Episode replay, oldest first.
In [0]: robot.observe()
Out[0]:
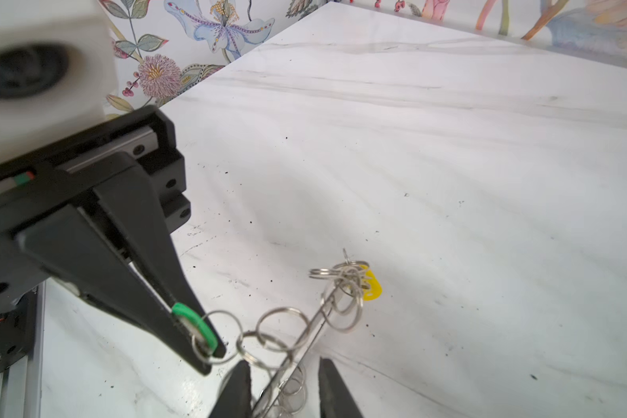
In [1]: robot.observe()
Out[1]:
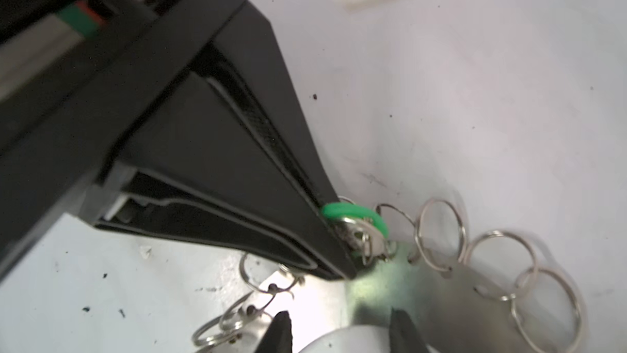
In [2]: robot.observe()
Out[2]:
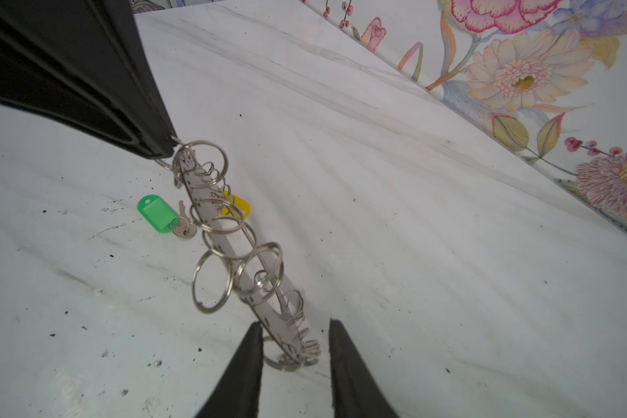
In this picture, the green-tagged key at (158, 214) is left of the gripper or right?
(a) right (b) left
(b)

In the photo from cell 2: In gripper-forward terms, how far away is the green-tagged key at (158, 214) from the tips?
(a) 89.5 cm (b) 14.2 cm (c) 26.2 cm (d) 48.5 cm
(b)

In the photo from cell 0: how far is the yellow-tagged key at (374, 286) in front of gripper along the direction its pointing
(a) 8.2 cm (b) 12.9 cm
(b)

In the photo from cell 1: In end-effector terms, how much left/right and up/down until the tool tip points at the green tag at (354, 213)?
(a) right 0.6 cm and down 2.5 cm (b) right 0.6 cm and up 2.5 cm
(b)

